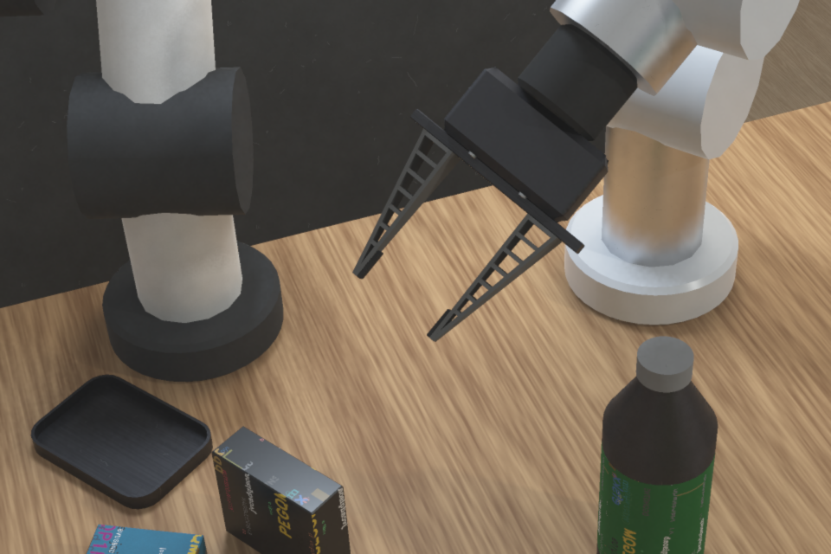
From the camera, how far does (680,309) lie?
108.5 centimetres

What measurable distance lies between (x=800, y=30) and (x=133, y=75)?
238.6 cm

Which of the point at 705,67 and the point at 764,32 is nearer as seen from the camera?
the point at 764,32

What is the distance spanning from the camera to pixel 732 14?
0.759 metres

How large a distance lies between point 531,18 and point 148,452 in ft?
2.434

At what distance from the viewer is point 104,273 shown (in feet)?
5.263

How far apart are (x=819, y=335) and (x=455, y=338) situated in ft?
0.826

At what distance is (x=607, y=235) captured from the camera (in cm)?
110.3

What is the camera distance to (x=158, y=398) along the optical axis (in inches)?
41.24

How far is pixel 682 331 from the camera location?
1092 mm

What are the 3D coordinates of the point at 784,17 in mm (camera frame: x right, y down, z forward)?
(193, -135, 815)

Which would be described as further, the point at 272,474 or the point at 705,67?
the point at 705,67

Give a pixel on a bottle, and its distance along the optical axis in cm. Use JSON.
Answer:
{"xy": [657, 457], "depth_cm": 84.0}

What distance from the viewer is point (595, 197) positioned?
3.978ft

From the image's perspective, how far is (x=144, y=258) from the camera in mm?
1041

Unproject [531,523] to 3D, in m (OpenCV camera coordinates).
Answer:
(0.071, 0.152, 0.965)

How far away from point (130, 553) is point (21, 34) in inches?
25.45

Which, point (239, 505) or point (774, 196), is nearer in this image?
point (239, 505)
